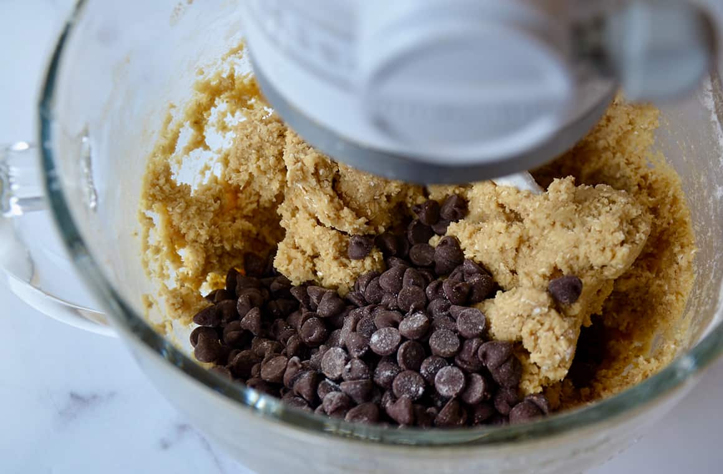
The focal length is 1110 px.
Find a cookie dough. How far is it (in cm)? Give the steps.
Pixel: (500, 231)
Edge pixels: (144, 183), (691, 274)
Apparent span = sqrt((691 - 144)^2 + (274 - 183)^2) = 555 px
Actual span ≈ 18.4 cm
Distance = focal length * actual span / apparent span = 1110 * 18.4 / 555 = 36.8 cm
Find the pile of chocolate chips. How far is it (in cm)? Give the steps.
Pixel: (373, 337)
Edge pixels: (194, 319), (512, 348)
Apparent span = sqrt((512 - 194)^2 + (348 - 319)^2) = 319 px
Actual span ≈ 10.1 cm
Distance = focal length * actual span / apparent span = 1110 * 10.1 / 319 = 35.1 cm
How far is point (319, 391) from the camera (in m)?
0.34
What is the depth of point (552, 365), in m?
0.33
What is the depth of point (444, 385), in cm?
33.4
